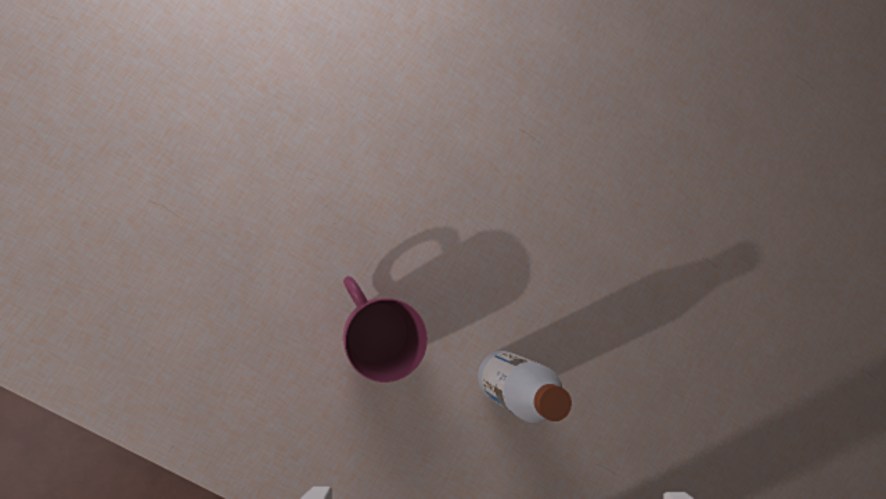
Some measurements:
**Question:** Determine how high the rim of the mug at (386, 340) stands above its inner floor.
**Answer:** 70 mm

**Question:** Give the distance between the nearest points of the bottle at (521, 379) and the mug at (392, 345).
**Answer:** 81 mm

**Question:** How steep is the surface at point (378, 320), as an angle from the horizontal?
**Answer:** 0°

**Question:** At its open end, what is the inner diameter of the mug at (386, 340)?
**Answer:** 75 mm

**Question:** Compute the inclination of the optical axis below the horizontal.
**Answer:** 76°

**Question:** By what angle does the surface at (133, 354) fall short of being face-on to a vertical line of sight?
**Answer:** 0°

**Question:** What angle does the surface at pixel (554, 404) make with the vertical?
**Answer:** 90°

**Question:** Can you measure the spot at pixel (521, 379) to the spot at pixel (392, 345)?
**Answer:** 147 mm

